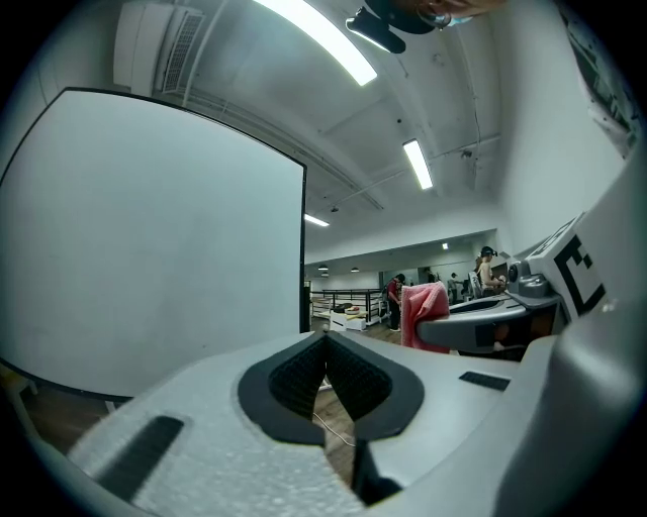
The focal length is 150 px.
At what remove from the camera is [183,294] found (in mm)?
289

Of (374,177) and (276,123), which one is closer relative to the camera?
(276,123)

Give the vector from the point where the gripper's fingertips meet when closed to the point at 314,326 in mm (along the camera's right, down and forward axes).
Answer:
(-250, 1959, 4019)

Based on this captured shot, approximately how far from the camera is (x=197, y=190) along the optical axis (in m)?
0.333

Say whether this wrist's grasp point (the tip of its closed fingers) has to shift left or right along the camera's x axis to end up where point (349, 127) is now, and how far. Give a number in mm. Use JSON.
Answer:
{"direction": "right", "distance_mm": 376}

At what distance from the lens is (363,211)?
4.302 meters

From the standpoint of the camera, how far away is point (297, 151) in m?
2.218

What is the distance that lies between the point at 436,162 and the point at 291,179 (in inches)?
118.47

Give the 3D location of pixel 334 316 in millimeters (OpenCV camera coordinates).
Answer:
(128, 720, 1749)

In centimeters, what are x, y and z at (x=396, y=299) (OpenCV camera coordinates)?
(179.0, 105.2, 344.8)

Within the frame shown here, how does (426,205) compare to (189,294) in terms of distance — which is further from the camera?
(426,205)

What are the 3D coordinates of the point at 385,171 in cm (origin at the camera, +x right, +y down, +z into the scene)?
(124.5, -171.2, 270.3)

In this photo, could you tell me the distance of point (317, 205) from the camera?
4218 millimetres

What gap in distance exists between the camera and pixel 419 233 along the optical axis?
3274mm

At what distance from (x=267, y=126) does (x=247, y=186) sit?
6.897ft

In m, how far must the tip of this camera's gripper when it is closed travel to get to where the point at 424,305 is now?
0.088

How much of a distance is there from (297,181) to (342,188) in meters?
3.125

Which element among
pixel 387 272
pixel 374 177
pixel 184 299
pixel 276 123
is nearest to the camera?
pixel 184 299

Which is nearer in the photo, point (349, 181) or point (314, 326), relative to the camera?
point (349, 181)

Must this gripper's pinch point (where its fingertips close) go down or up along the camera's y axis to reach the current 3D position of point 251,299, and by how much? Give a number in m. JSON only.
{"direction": "down", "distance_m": 0.075}

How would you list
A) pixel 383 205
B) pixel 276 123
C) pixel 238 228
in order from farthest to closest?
pixel 383 205 → pixel 276 123 → pixel 238 228

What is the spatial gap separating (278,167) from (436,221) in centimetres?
370.3

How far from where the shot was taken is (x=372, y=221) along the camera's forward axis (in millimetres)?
4154

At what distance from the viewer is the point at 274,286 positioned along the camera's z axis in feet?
1.573

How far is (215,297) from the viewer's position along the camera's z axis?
348 mm

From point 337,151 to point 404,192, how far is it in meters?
2.009

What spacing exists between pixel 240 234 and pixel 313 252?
16.991 feet
